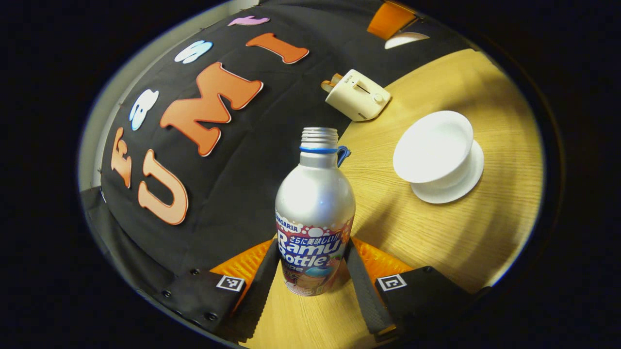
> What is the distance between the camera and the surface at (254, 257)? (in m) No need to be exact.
The camera is 0.10 meters from the surface at (254, 257).
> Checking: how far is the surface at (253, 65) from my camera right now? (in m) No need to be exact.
Estimated at 0.43 meters.
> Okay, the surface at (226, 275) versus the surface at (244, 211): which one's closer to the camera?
The surface at (226, 275).
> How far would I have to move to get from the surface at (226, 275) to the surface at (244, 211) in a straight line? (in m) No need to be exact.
That's roughly 0.47 meters.
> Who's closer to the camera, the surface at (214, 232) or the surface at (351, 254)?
The surface at (351, 254) is closer.
